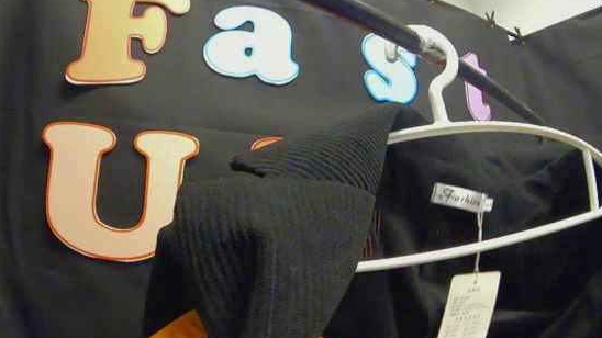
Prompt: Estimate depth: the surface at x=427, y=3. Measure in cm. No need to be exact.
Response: 107 centimetres.

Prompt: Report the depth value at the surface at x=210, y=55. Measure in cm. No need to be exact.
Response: 76 centimetres.

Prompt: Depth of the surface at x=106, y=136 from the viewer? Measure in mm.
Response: 648 millimetres.

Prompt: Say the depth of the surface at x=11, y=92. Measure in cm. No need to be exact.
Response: 57 centimetres.

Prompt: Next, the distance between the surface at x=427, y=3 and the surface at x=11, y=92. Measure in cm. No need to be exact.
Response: 132 centimetres.

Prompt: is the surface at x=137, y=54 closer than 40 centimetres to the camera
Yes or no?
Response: No.

